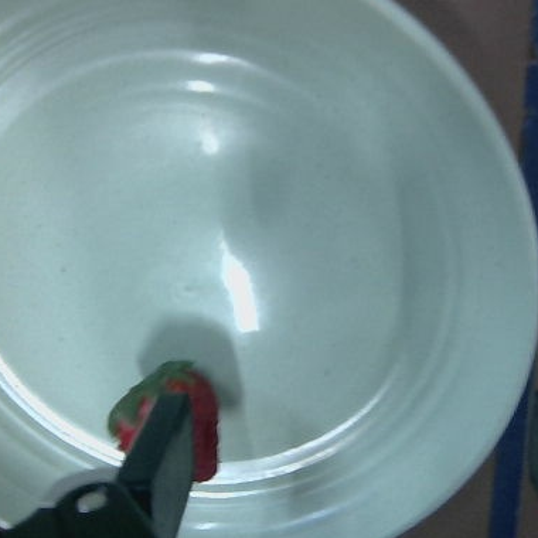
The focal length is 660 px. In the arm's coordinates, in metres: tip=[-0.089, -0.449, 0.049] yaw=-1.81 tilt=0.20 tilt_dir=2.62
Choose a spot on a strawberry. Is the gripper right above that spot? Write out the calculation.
Strawberry: at (174, 377)
Where the gripper would land: (362, 327)
Error right in the picture ≈ -0.058 m
Error up in the picture ≈ -0.016 m
Picture right, in the arm's axes = (cos(yaw), sin(yaw)) = (cos(-1.81), sin(-1.81)) = (-0.237, -0.972)
Picture up, in the arm's axes = (-sin(yaw), cos(yaw)) = (0.972, -0.237)
Move = error right × picture right + error up × picture up = -0.058 × (-0.237, -0.972) + (-0.016) × (0.972, -0.237) = (-0.002, 0.060) m
New position = tip + move = (-0.089, -0.449) + (-0.002, 0.060) = (-0.091, -0.389) m
Length of the move = √((-0.002)² + 0.060²) = 0.060 m
Lined up (within 0.02 m)? 0.060 ≥ 0.02, so no
